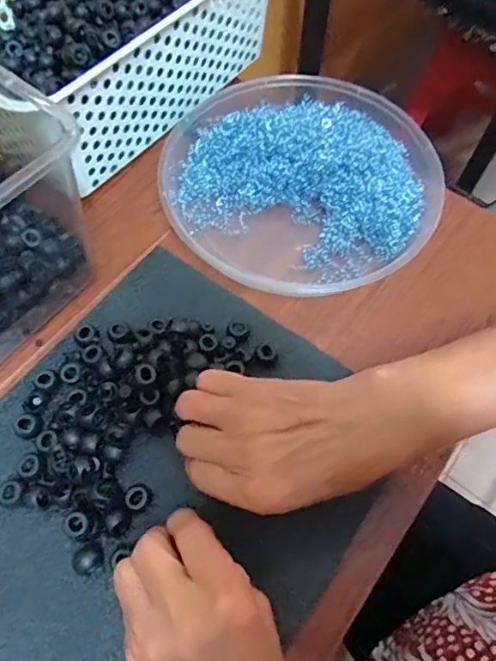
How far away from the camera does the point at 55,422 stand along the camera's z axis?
333mm

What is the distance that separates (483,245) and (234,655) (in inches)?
14.43

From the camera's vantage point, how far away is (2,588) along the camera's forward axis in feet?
0.977

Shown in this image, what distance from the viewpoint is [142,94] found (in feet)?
1.350

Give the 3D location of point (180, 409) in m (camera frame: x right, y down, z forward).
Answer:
(-0.039, 0.046, 0.284)

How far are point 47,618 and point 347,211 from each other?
14.27 inches

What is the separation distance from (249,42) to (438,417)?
416 millimetres

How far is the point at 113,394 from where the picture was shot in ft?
1.093

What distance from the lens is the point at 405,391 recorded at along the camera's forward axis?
10.42 inches

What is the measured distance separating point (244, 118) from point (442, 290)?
0.766ft

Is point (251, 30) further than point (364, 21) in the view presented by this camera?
No

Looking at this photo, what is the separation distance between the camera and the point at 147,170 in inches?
17.87

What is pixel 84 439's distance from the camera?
0.323 metres

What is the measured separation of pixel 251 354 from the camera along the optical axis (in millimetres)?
355

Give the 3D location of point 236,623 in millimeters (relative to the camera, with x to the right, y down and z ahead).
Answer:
(-5, 133, 222)

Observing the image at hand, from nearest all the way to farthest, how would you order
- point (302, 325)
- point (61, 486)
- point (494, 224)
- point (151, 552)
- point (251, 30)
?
point (151, 552)
point (61, 486)
point (302, 325)
point (494, 224)
point (251, 30)

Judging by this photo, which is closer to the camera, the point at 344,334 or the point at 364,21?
the point at 344,334

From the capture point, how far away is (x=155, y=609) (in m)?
0.231

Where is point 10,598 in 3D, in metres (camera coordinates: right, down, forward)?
(-0.143, 0.162, 0.295)

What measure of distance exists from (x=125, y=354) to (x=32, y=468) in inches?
3.72

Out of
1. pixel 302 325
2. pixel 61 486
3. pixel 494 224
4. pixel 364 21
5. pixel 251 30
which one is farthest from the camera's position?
pixel 364 21

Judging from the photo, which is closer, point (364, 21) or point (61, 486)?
point (61, 486)

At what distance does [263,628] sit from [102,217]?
1.145 ft
